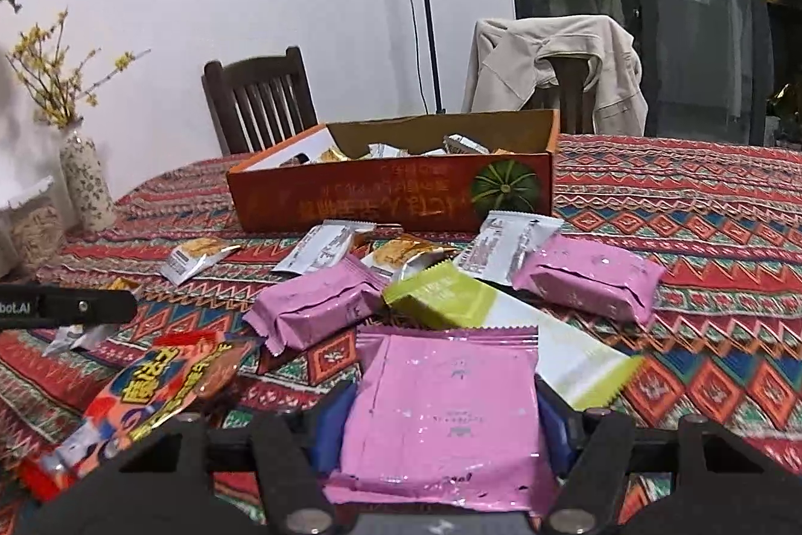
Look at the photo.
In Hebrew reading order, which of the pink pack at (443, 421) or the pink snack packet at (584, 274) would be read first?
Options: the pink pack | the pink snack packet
the pink snack packet
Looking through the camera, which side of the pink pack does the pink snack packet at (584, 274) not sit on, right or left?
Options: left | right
left
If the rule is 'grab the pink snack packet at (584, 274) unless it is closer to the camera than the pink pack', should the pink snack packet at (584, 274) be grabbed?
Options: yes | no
yes
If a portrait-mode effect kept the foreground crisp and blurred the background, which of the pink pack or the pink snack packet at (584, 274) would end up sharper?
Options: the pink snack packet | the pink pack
the pink pack
